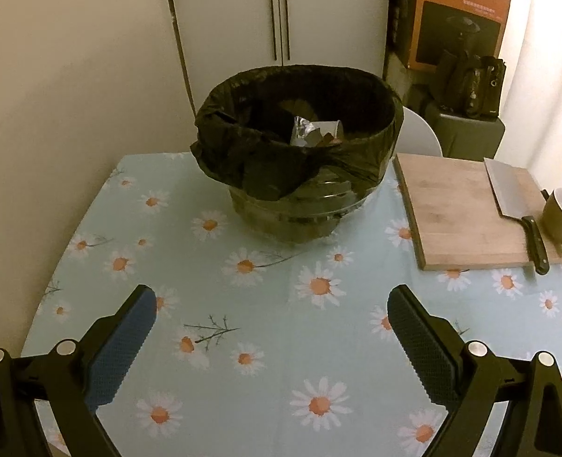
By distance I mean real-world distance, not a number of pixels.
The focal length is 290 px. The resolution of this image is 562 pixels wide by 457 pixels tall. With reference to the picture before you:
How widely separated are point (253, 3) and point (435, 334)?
1.378m

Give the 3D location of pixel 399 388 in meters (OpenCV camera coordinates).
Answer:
(0.137, 0.187, 0.277)

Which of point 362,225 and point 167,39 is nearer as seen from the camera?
point 362,225

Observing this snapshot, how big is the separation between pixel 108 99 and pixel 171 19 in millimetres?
853

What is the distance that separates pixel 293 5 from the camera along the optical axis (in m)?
0.988

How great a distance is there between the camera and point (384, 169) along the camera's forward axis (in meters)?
0.329

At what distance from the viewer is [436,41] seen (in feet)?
2.672

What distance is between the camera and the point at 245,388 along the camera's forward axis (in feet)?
0.949

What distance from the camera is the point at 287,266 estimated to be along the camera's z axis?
39.1 centimetres

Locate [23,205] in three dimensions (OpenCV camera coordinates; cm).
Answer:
(-42.4, -2.8, 33.1)

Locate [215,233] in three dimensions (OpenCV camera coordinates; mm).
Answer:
(-100, 8, 433)

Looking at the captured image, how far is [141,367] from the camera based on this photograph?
0.300 meters

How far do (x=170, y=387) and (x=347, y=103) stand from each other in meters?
0.468

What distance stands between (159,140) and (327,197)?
0.675 metres

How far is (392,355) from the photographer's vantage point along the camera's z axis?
304mm

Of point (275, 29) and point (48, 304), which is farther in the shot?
point (275, 29)

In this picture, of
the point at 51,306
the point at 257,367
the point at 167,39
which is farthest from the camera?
the point at 167,39

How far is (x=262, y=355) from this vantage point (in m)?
0.315

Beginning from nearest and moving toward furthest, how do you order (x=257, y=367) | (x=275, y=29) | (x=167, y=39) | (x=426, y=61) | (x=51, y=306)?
(x=257, y=367), (x=51, y=306), (x=167, y=39), (x=426, y=61), (x=275, y=29)

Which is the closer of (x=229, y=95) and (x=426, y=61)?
(x=229, y=95)

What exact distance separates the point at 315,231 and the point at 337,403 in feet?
0.700

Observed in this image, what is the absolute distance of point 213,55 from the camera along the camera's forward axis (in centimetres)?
119.5

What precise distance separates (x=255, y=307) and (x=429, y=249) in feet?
0.837
